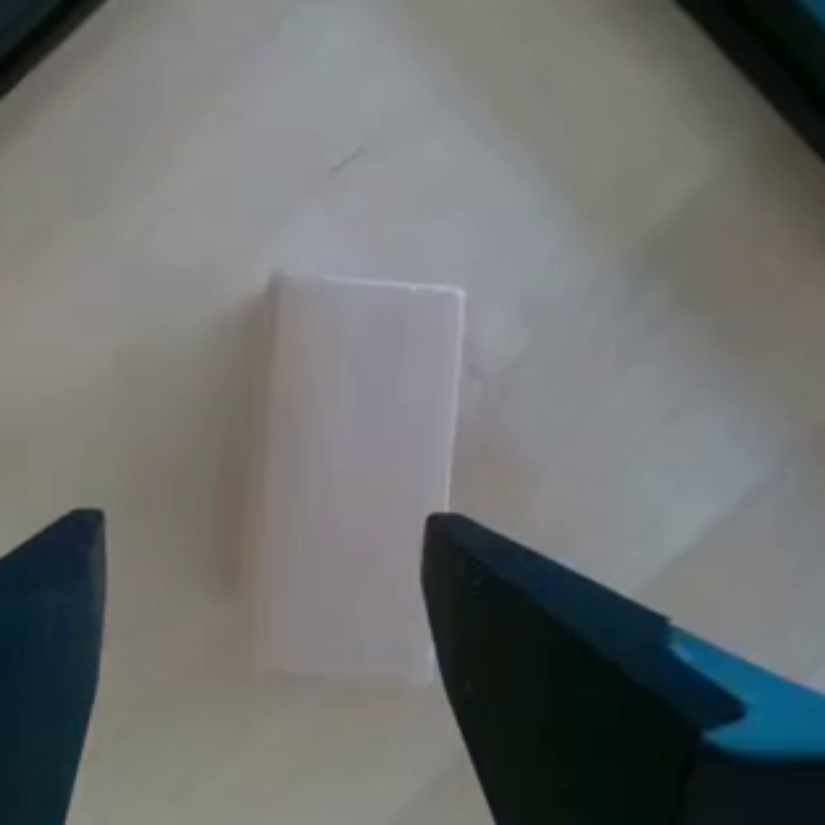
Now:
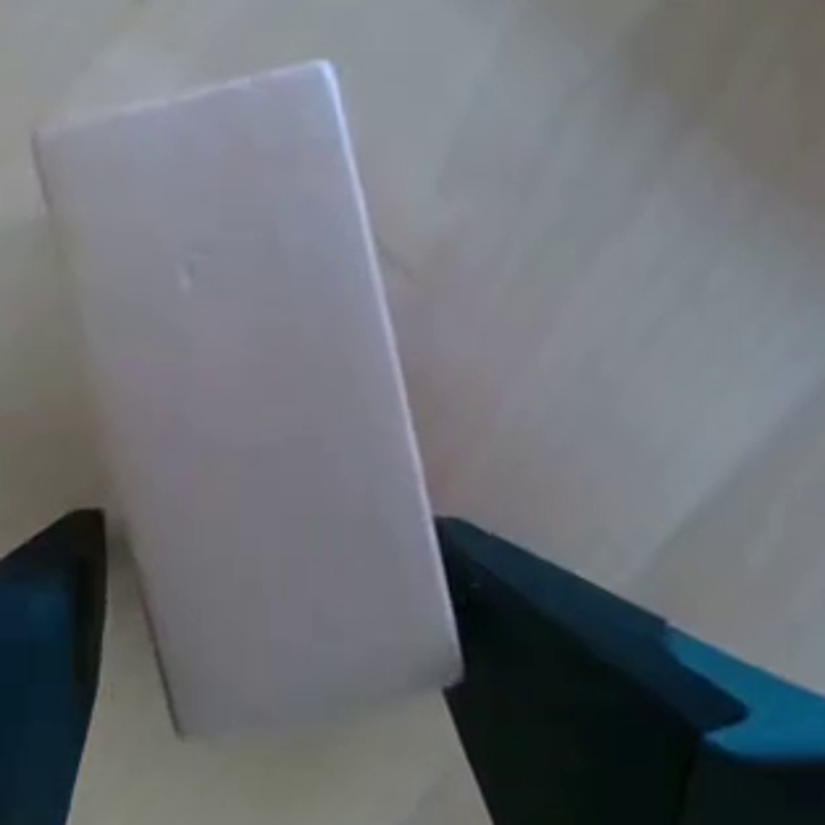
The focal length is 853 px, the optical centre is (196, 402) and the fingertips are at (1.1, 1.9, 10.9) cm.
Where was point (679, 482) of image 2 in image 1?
[658, 538]
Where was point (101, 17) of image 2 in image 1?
[304, 183]
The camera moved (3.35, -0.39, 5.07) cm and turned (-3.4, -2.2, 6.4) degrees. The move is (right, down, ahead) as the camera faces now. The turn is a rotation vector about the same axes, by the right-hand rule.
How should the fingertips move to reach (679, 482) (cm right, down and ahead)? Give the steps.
Match in image 1: (658, 538)
Lens distortion: small
With the camera's turn undone = (658, 538) rotated by (3.4, 2.2, -6.4) degrees = (708, 434)
Shift in y = 434 - 482 = -48 px
Pixels from centre = 434 - 402 = 32 px
Depth = (focal length * move down - pixels from centre * move ahead) / shift = (853 * (-0.39) - 32 * 5.07) / (-48) = (-332.67 - 162.24) / (-48) = -494.91 / (-48) = 10.3 cm
Right of the camera = (x - centre x) * depth / focal length = (679 - 196) * 10.3 / 853 = 5.8 cm
Down from the camera = (y - centre y) * depth / focal length = (482 - 402) * 10.3 / 853 = 1.0 cm
Offset = (right, down, depth) - fingertips = (5.8, 1.0, 10.3) - (1.1, 1.9, 10.9) = (4.7, -0.9, -0.6) cm
Is that point where the fingertips would close? maybe
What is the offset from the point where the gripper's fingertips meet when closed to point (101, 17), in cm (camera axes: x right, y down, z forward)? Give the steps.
Match in image 1: (304, 183)
Lens distortion: small
With the camera's turn undone = (304, 183) rotated by (3.4, 2.2, -6.4) degrees = (311, 114)
Shift in x = 311 - 101 = 210 px
Pixels from centre = 311 - 196 = 115 px
Depth = (focal length * move right - pixels from centre * move ahead) / shift = (853 * 3.35 - 115 * 5.07) / 210 = (2857.55 - 583.05) / 210 = 2274.5 / 210 = 10.8 cm
Right of the camera = (x - centre x) * depth / focal length = (101 - 196) * 10.8 / 853 = -1.2 cm
Down from the camera = (y - centre y) * depth / focal length = (17 - 402) * 10.8 / 853 = -4.9 cm
Offset = (right, down, depth) - fingertips = (-1.2, -4.9, 10.8) - (1.1, 1.9, 10.9) = (-2.3, -6.8, -0.1) cm
Is that point where the fingertips would close? no
